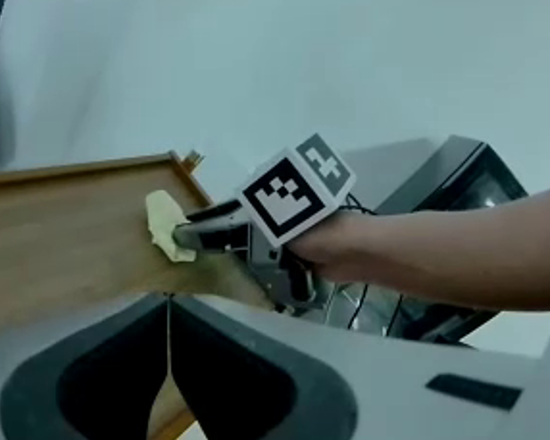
Is it the case that the surface at (410, 156) is closer to the camera than the cloth seen at (166, 223)? (yes/no)
Answer: No
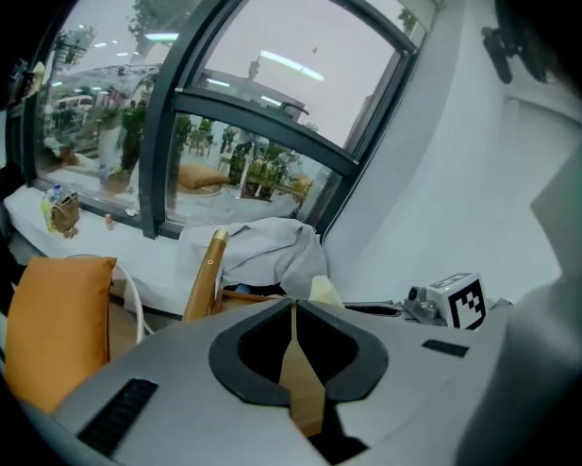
Is it the case that the cloth seen at (325, 292) is closer to the camera than the surface at (370, 144)? (yes/no)
Answer: Yes
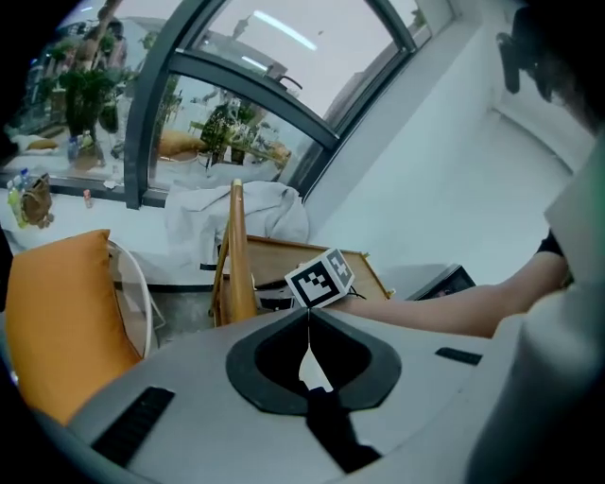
Is it the case that the surface at (189, 246) is closer to the camera than the surface at (326, 283)? (yes/no)
Answer: No
